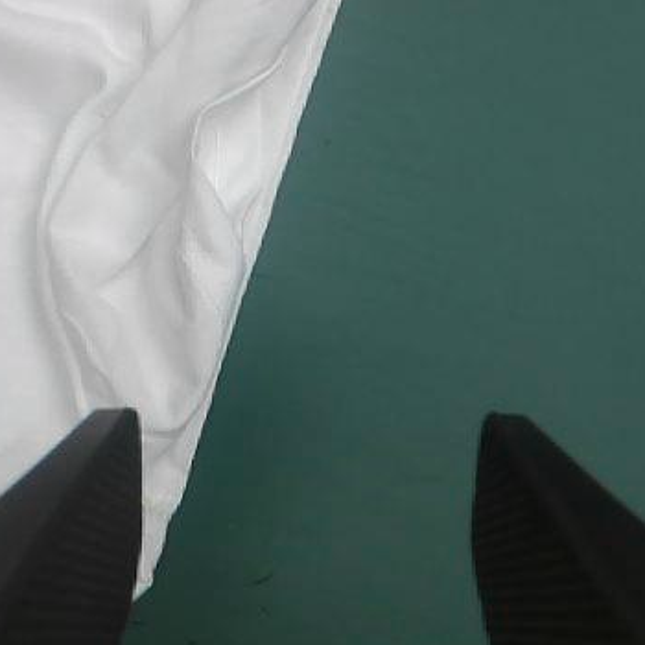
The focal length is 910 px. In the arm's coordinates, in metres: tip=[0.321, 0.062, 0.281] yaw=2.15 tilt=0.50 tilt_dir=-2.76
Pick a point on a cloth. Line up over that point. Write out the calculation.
Cloth: pixel (13, 63)
Where the gripper would land: (238, 402)
Gap right in the picture ≈ -0.081 m
Gap up in the picture ≈ 0.115 m
Picture right, in the arm's axes = (cos(yaw), sin(yaw)) = (cos(2.15), sin(2.15)) = (-0.547, 0.837)
Picture up, in the arm's axes = (-sin(yaw), cos(yaw)) = (-0.837, -0.547)
Move = gap right · picture right + gap up · picture up = -0.081 · (-0.547, 0.837) + 0.115 · (-0.837, -0.547) = (-0.052, -0.131) m
Goal = tip + move = (0.321, 0.062) + (-0.052, -0.131) = (0.269, -0.069) m
Length of the move = √((-0.052)² + (-0.131)²) = 0.141 m
Lined up already (within 0.02 m)? 0.141 ≥ 0.02, so no
